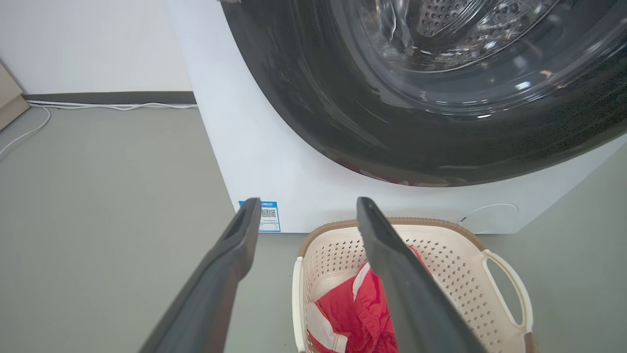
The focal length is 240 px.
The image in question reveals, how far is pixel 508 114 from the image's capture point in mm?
282

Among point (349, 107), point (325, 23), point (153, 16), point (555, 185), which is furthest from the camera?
point (153, 16)

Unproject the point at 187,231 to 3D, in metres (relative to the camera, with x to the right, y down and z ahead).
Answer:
(-0.282, 0.145, 0.538)

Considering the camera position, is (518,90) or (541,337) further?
(541,337)

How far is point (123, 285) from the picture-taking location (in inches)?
18.01

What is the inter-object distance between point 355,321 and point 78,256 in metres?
0.591

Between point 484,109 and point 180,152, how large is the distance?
0.738 meters

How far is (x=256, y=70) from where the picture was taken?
0.770ft

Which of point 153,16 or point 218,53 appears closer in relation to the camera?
point 218,53

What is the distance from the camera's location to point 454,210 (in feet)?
1.471

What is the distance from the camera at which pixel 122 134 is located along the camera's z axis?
0.765 metres

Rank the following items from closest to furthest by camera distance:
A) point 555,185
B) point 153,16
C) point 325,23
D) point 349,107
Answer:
point 325,23 < point 349,107 < point 555,185 < point 153,16

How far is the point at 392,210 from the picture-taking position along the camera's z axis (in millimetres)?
449

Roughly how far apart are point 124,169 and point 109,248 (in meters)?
0.246

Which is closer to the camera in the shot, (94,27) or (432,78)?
(432,78)

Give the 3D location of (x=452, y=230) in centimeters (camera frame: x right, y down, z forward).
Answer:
(23.5, 10.6, 39.4)

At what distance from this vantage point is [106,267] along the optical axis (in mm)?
479

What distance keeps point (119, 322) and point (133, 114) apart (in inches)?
27.34

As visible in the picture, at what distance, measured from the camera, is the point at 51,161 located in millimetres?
684

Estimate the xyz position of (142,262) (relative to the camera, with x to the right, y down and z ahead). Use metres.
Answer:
(-0.354, 0.200, 0.488)

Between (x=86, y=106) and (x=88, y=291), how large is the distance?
75.7 cm

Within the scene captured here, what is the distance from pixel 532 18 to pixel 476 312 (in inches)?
16.01

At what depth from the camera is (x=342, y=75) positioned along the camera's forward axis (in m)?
0.257
